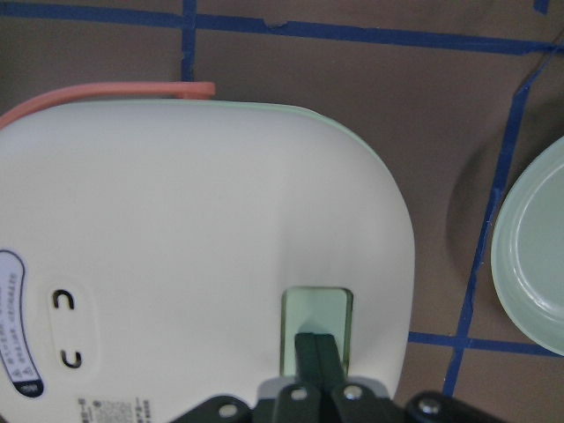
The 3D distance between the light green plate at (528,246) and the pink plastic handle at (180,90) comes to 28.1 centimetres.
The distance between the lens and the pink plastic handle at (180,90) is 17.0 centimetres.
